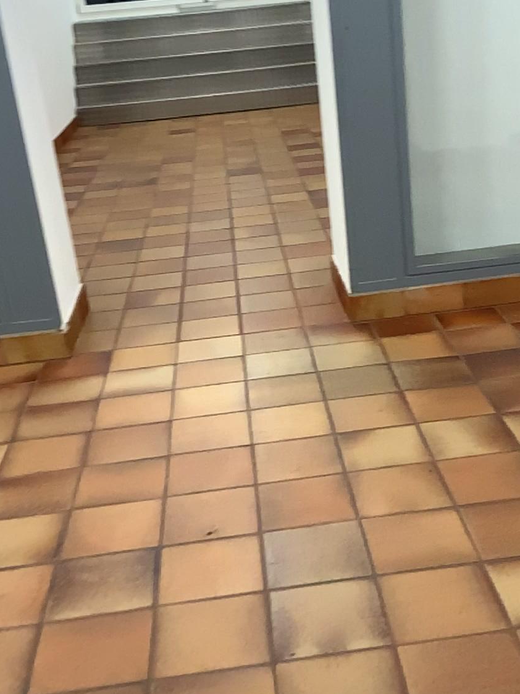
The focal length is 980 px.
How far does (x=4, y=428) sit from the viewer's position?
10.7 ft

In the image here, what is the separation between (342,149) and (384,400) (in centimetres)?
106

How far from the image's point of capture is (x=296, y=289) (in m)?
4.25

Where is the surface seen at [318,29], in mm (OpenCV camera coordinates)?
(213, -1142, 3493)

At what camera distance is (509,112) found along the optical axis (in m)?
4.00

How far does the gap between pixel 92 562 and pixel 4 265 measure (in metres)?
1.64

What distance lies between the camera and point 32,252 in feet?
12.4

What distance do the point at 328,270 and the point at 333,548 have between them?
220 cm

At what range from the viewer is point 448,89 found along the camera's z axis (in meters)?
3.95

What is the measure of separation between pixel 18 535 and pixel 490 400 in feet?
4.73

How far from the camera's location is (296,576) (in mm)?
2308

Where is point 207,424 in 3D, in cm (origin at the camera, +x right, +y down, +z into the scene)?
(-16, 24, 312)

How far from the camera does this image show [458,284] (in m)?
3.98

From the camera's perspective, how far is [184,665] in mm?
2065

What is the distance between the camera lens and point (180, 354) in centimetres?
371

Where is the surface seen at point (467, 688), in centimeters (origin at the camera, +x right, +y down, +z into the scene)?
(40, 66, 189)

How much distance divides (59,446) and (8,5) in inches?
65.3
